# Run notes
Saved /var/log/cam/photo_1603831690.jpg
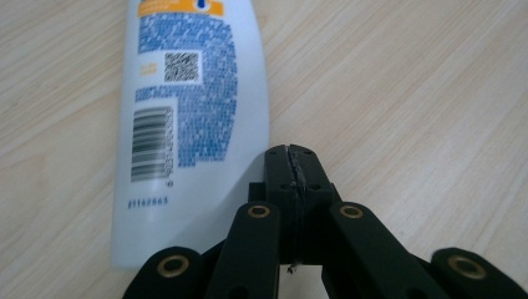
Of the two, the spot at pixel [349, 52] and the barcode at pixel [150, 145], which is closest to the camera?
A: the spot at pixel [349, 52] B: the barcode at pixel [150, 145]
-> B
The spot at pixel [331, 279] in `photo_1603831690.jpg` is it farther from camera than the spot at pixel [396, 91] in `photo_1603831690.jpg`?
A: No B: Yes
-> A
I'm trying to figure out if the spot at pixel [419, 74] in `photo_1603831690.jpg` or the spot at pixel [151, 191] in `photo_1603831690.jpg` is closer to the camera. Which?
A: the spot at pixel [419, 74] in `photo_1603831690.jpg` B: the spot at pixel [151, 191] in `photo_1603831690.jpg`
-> B
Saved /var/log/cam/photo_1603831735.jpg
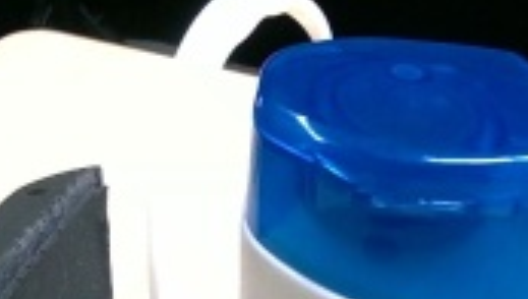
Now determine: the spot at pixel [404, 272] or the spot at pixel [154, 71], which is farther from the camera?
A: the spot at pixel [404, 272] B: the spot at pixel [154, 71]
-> B
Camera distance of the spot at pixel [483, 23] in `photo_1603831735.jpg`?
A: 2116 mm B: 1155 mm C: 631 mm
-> B
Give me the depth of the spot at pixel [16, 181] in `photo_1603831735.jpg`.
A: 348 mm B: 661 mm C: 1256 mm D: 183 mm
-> A
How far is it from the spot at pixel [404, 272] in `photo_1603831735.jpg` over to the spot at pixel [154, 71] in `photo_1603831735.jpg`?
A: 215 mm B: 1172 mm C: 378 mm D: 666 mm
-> C
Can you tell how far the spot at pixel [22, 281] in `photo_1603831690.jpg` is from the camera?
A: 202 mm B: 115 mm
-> B
